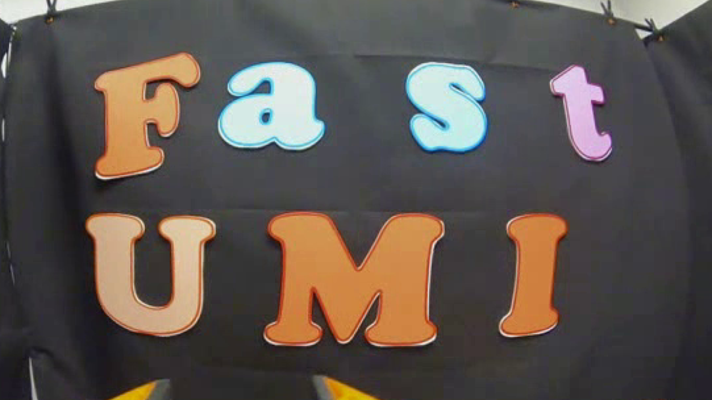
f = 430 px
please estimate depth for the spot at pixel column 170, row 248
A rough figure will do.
The spot at pixel column 170, row 248 sits about 83 cm away.
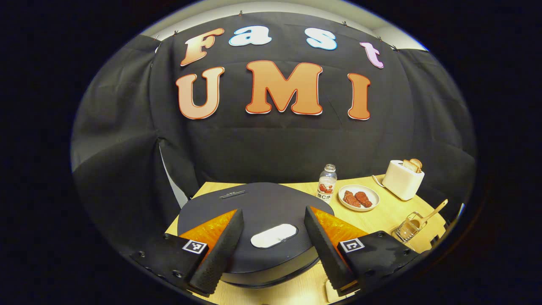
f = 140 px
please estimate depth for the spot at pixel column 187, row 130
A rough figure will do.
The spot at pixel column 187, row 130 sits about 67 cm away.
